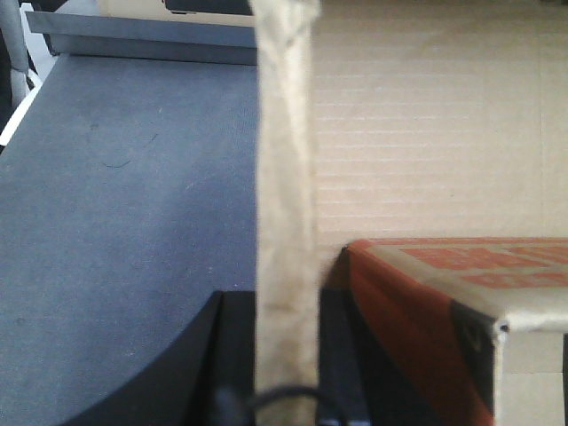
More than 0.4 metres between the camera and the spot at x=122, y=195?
Yep

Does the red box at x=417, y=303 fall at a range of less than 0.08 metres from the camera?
Nope

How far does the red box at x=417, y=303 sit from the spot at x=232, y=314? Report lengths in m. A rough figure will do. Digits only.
0.08

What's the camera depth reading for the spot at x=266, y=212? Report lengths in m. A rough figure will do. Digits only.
0.08

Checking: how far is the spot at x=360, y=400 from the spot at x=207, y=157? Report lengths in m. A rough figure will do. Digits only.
0.63

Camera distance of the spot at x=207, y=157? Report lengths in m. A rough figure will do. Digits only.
0.68

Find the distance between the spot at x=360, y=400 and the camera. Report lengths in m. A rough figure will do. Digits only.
0.07

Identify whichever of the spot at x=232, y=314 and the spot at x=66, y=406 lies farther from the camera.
spot at x=66, y=406

